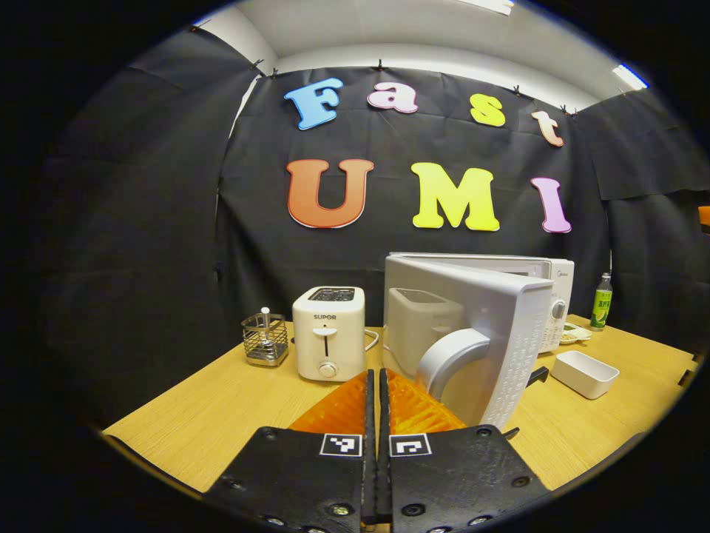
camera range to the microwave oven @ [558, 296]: 34 cm
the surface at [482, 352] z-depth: 12 cm
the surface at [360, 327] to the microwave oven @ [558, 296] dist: 41 cm
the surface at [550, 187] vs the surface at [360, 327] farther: The surface at [550, 187]
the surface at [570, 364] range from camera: 25 cm
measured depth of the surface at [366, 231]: 79 cm
